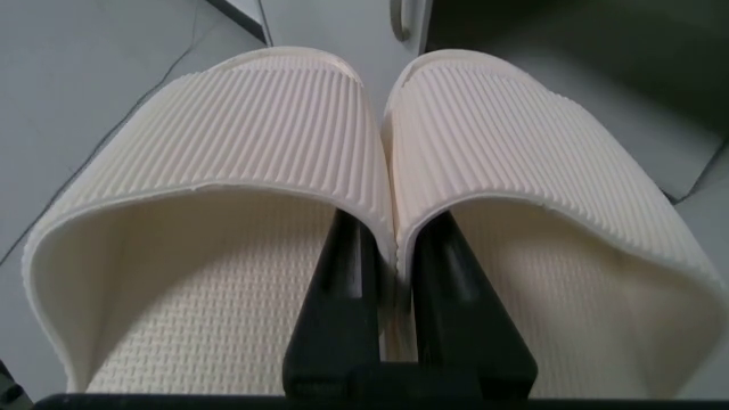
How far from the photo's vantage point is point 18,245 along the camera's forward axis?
0.959 m

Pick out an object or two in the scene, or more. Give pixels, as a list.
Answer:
- cream slippers [228,148]
